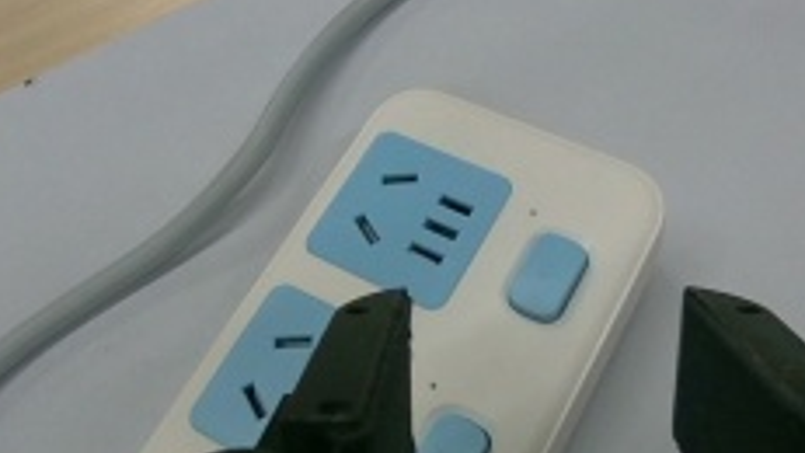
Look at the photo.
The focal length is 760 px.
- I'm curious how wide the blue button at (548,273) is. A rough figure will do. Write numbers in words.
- one centimetre
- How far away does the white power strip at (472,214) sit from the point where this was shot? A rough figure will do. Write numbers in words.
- sixteen centimetres
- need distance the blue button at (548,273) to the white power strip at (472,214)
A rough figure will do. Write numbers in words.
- two centimetres
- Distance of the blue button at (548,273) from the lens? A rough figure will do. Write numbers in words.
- fifteen centimetres
